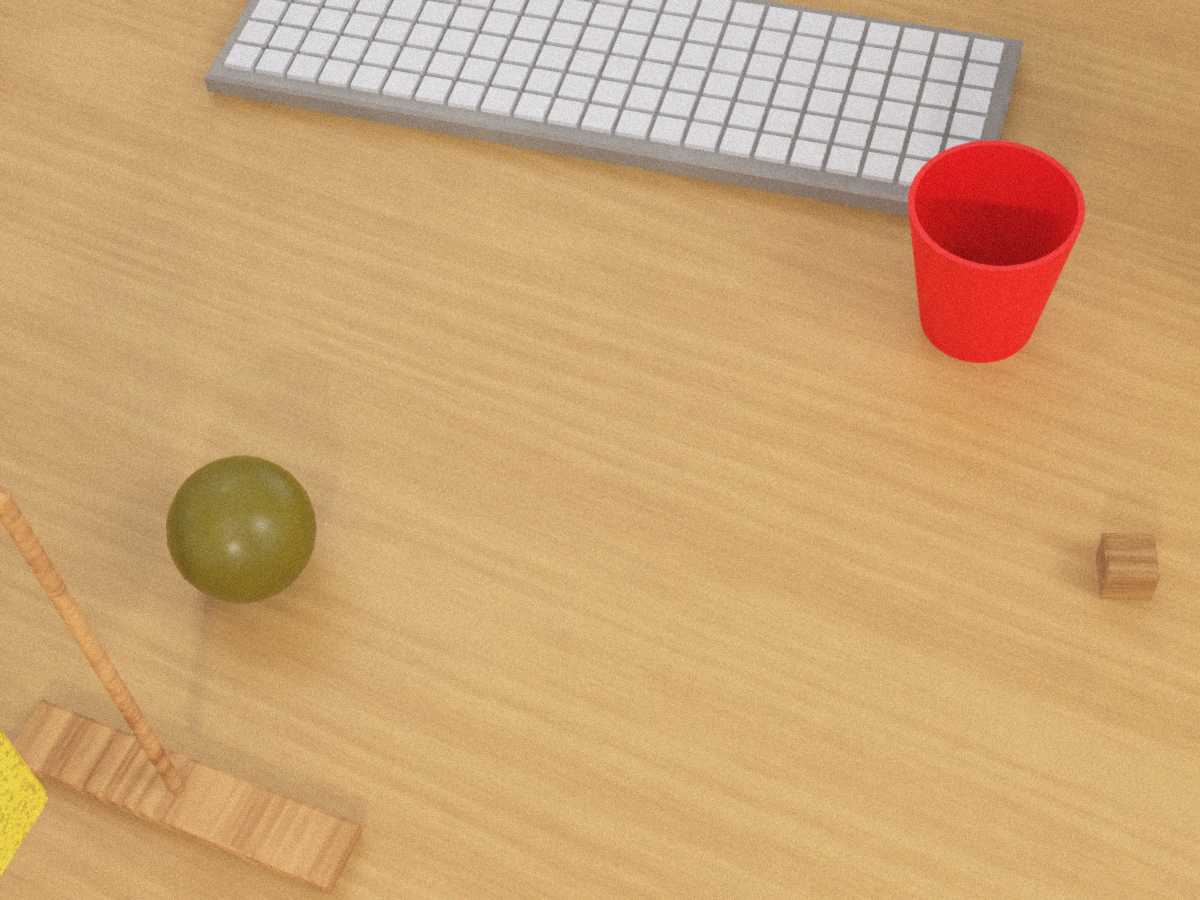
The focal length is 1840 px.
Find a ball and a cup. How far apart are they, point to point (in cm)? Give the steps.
Ball: pixel (241, 529), depth ≈ 79.9 cm
Cup: pixel (993, 227), depth ≈ 90.2 cm
Difference across the image ≈ 37.6 cm
Depth difference = 90.2 − 79.9 = 10.3 cm
Total distance = √(difference across the image² + depth difference²) = √(37.6² + 10.3²) = 39.0 cm
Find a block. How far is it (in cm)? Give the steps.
Pixel: (1127, 566)
Edges: (1128, 533), (1128, 599)
Apparent size = 599 − 533 = 66 px
Real size ≈ 2.9 cm
Distance from the camera = focal length × real size / apparent size = 1840 × 2.9 / 66 = 80.8 cm
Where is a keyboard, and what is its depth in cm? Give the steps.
Pixel: (643, 83)
Edges: (241, 15), (1001, 133)
Apparent size = √((1001 − 241)² + (133 − 15)²) = 769 px
Real size ≈ 43.2 cm
Distance from the camera = focal length × real size / apparent size = 1840 × 43.2 / 769 = 103.4 cm
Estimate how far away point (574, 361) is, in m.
0.916
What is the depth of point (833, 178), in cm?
95.5
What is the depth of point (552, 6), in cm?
103.7
